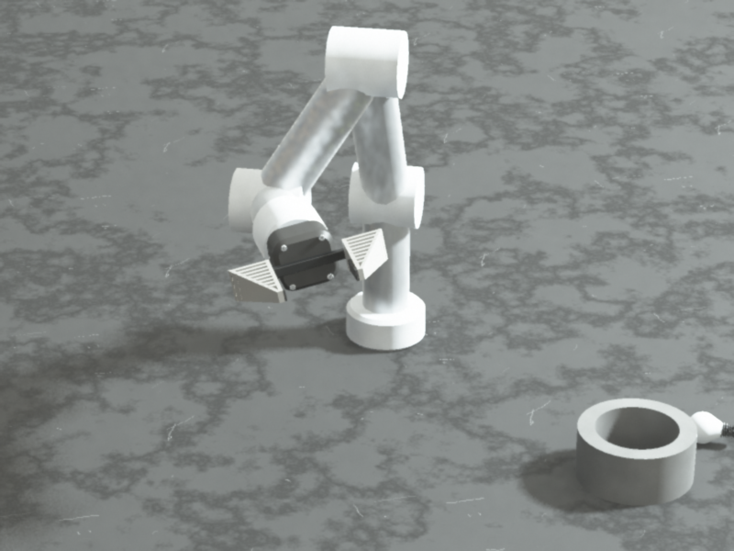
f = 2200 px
The image puts the bulb at pixel <710, 428> at a depth of 2.02 meters.
Point <238, 514> lies at roughly 1.92 meters from the camera.
Between point <418, 517> and point <293, 91>, the one closer to the camera is point <418, 517>.
Along the camera's viewing axis, point <639, 455> is 1.92 meters out.
Between point <352, 152> and point <361, 113>, the nearer to the camera turns out to be point <361, 113>.
The camera sees point <312, 277> at a depth of 1.89 meters.
The distance separating point <238, 514> and the bulb at pixel <710, 428> is roughly 0.44 meters.
Measured in 3D, the distance from point <352, 152> to point <639, 455> is 0.82 meters.
